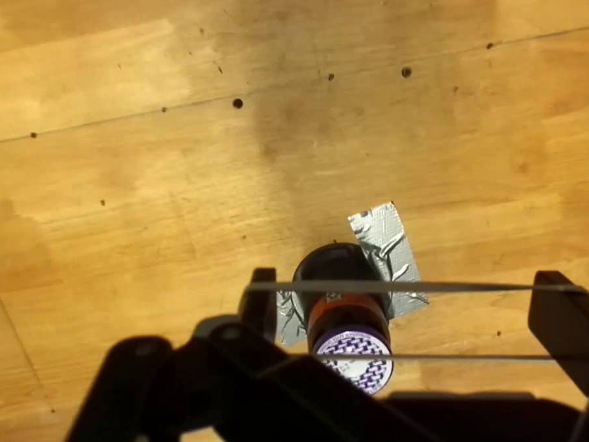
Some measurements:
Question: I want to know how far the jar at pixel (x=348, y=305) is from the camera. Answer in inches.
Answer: 15.6

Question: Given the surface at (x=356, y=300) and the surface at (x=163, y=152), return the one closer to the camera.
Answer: surface at (x=356, y=300)

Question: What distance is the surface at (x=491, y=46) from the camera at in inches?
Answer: 16.8

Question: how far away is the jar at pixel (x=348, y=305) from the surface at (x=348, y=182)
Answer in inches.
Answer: 5.3

